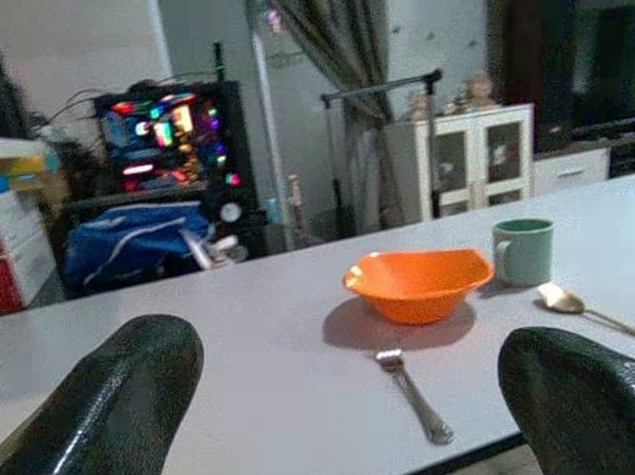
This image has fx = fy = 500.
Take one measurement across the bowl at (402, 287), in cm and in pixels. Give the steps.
Physical span ~ 15.5 cm
Edge pixels: (351, 290), (482, 284)
Span in pixels = sqrt((482 - 351)**2 + (290 - 284)**2) = 131 px
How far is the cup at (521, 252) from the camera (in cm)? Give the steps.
Physical span ~ 7.1 cm
Edge pixels: (494, 252), (551, 252)
Span in pixels = 551 - 494 = 57 px
Depth = focal length * physical span / span in pixels = 500 * 7.1 / 57 = 62.3 cm
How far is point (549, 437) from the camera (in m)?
0.087
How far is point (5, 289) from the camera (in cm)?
91.0
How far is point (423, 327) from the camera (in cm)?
59.2
